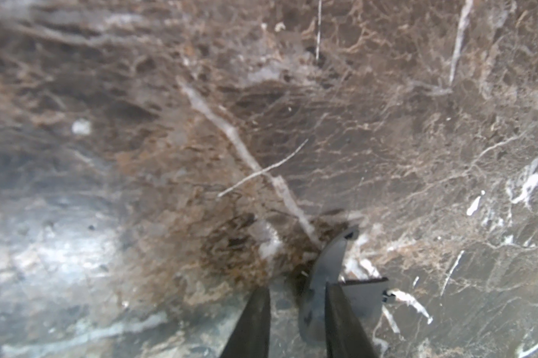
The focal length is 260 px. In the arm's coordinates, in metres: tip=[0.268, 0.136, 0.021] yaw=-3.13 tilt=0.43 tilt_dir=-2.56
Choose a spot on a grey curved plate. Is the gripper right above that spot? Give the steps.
Grey curved plate: pixel (329, 255)
Going straight down, the gripper lands at: (290, 281)
Gap right in the image ≈ 0.016 m
Gap up in the image ≈ 0.009 m
Image right, in the arm's axes = (cos(yaw), sin(yaw)) = (cos(-3.13), sin(-3.13)) = (-1.000, -0.012)
Image up, in the arm's axes = (-sin(yaw), cos(yaw)) = (0.012, -1.000)
Move = gap right · image right + gap up · image up = 0.016 · (-1.000, -0.012) + 0.009 · (0.012, -1.000) = (-0.016, -0.009) m
Goal = tip + move = (0.268, 0.136) + (-0.016, -0.009) = (0.252, 0.127) m
Distance to move = √((-0.016)² + (-0.009)²) = 0.018 m
Lined up (within 0.02 m)? 0.018 < 0.02, so yes
